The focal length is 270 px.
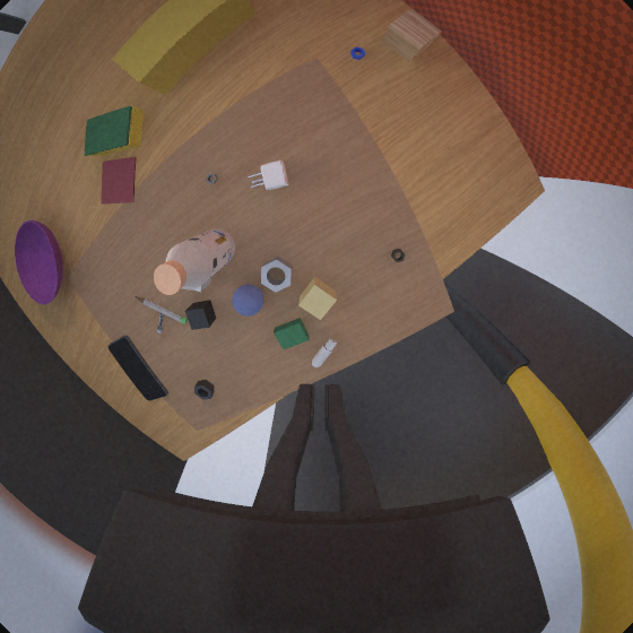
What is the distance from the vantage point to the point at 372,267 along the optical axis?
0.361 meters

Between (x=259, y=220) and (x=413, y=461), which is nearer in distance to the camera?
(x=259, y=220)

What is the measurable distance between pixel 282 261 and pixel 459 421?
17.17 inches

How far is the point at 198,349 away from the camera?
0.423 meters

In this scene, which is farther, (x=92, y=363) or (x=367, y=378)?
(x=367, y=378)

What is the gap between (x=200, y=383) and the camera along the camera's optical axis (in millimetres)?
441

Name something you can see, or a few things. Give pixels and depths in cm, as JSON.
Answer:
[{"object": "ball", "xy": [248, 300], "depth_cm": 34.0}, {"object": "block", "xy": [318, 298], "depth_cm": 34.4}, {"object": "bottle", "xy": [194, 261], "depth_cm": 24.6}, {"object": "plug", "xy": [323, 353], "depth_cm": 40.4}, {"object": "nut", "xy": [276, 283], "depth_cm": 36.0}]

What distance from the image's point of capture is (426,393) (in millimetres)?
571

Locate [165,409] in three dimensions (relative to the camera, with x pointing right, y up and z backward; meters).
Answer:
(-0.317, -0.196, -0.492)

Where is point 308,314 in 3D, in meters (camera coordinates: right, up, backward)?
(-0.012, 0.002, -0.393)

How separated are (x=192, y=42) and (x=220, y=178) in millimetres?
198

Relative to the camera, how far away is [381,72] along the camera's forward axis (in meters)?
0.244

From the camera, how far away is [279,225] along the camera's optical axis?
1.108 feet

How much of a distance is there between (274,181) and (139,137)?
22.0 centimetres

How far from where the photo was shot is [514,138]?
26.5cm

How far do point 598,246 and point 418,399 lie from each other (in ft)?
5.843

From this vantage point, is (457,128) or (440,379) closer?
(457,128)

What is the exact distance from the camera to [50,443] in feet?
1.069
